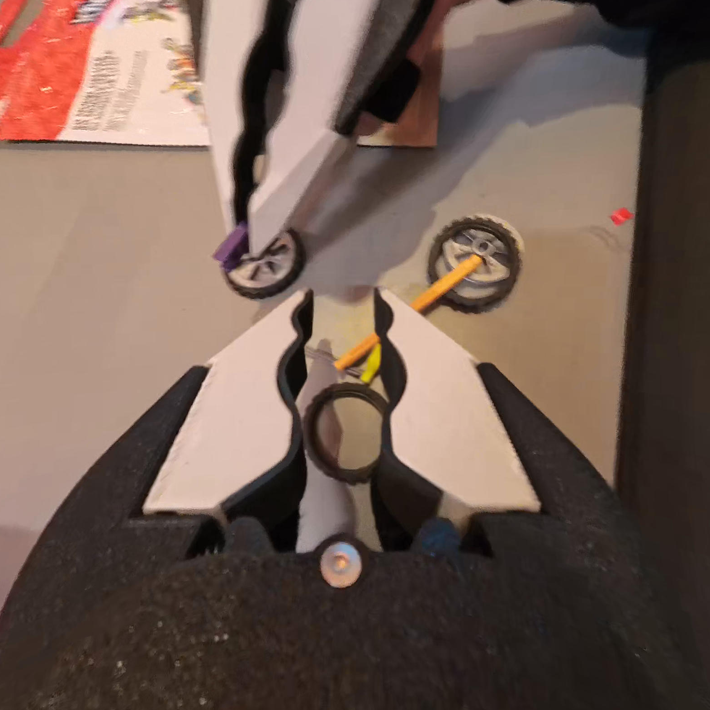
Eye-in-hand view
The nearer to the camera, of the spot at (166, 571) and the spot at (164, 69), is the spot at (166, 571).
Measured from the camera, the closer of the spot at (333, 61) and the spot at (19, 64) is the spot at (333, 61).
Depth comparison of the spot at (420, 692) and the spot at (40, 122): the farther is the spot at (40, 122).
